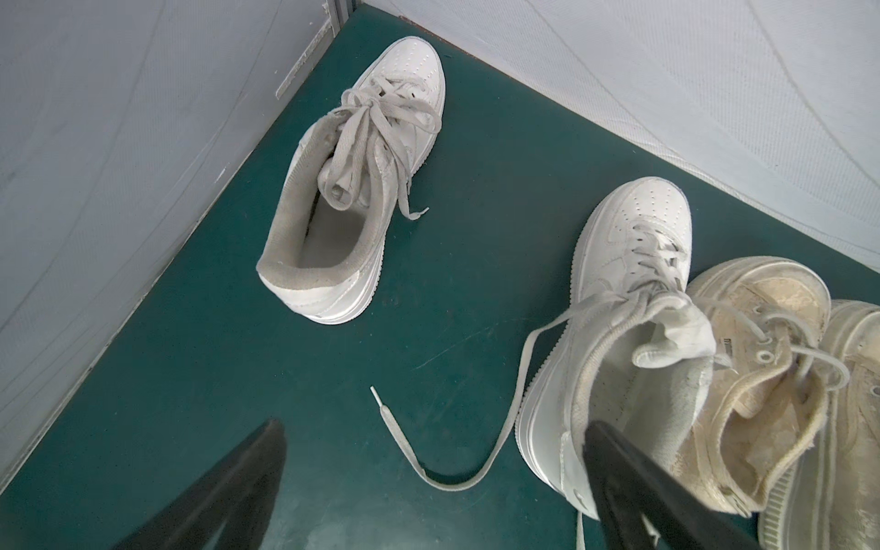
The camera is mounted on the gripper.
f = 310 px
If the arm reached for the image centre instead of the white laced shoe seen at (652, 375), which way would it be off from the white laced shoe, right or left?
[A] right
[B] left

[B] left

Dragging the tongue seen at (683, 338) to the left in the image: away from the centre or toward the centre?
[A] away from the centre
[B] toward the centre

[B] toward the centre

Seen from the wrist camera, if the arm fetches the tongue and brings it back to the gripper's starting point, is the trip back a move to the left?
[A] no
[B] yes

[B] yes

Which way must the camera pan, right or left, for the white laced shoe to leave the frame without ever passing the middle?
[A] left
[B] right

[A] left

